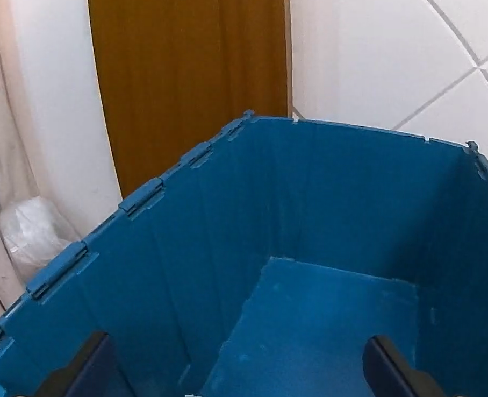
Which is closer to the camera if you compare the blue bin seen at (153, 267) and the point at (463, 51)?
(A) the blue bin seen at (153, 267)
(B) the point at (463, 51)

A

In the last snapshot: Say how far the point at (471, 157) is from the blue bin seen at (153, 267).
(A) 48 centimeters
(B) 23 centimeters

A

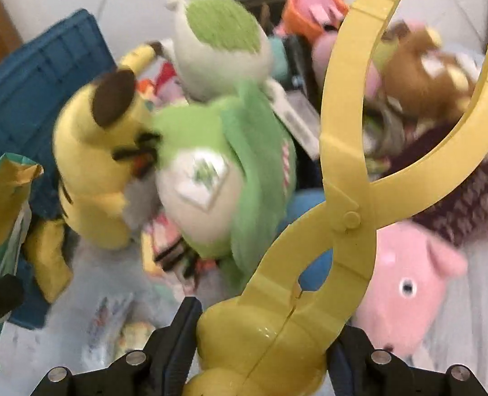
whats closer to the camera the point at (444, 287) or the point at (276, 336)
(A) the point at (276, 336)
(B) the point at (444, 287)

A

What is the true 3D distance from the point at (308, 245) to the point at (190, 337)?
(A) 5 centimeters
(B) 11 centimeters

A

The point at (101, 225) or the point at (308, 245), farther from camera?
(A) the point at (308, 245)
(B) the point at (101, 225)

B

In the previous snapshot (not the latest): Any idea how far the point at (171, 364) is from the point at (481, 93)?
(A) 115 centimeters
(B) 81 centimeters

B

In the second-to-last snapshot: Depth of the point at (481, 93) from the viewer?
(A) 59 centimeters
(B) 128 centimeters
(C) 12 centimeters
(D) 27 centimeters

A

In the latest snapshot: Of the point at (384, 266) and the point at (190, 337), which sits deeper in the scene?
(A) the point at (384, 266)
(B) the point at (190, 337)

A

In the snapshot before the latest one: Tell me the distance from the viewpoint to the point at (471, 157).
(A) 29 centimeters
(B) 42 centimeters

B

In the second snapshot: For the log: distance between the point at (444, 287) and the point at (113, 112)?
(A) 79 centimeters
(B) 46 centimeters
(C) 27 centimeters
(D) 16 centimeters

C

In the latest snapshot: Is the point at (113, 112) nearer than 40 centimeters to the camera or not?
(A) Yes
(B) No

A

